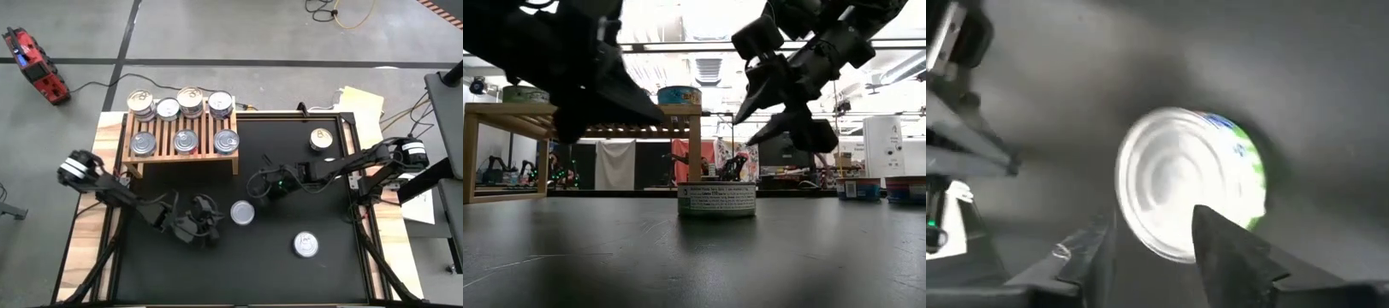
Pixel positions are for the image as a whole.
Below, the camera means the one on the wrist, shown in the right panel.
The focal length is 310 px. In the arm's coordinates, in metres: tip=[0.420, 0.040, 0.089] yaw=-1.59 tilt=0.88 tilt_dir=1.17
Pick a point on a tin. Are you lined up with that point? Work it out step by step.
Tin: at (1190, 185)
Where the gripper would land if lowered straight down: (1265, 198)
Offset right in the image ~ -0.031 m
Offset up in the image ~ 0.005 m
Image right, in the arm's axes = (cos(yaw), sin(yaw)) = (cos(-1.59), sin(-1.59)) = (-0.019, -1.000)
Image up, in the arm's axes = (-sin(yaw), cos(yaw)) = (1.000, -0.019)
Move = offset right * image right + offset up * image up = -0.031 * (-0.019, -1.000) + 0.005 * (1.000, -0.019) = (0.006, 0.031) m
Goal = tip + move = (0.420, 0.040) + (0.006, 0.031) = (0.426, 0.071) m
Distance to move = sqrt(0.006**2 + 0.031**2) = 0.032 m
Lined up (within 0.02 m)? 0.032 >= 0.02, so no
